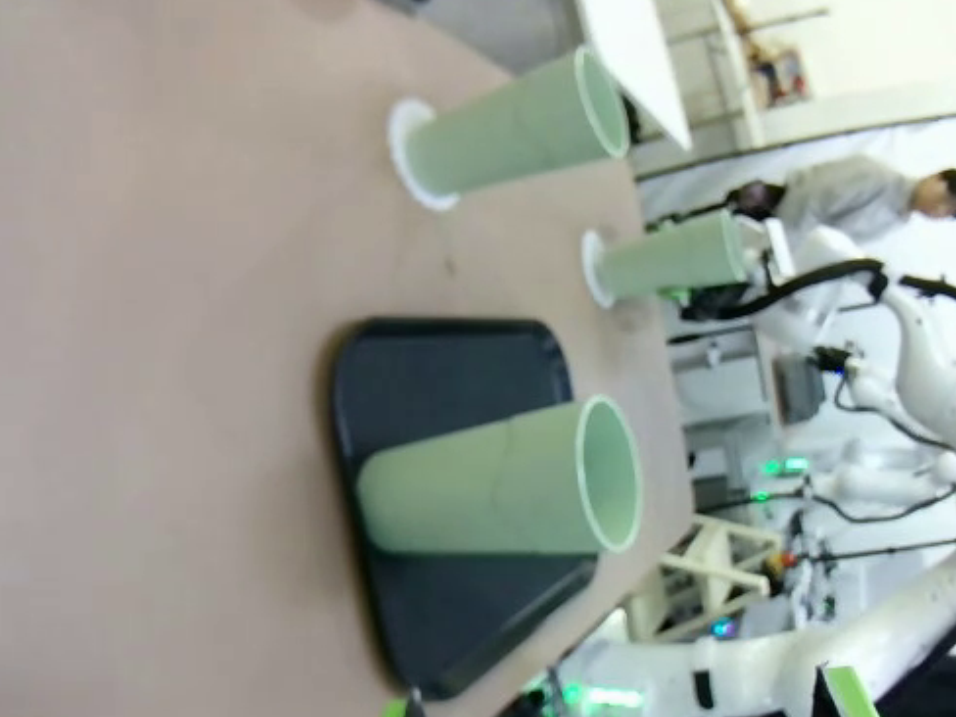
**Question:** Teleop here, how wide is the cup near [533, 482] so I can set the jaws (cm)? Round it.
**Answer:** 7 cm

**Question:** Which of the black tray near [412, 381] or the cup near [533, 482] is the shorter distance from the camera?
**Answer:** the cup

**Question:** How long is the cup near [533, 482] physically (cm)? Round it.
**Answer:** 17 cm

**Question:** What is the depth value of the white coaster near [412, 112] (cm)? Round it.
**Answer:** 54 cm

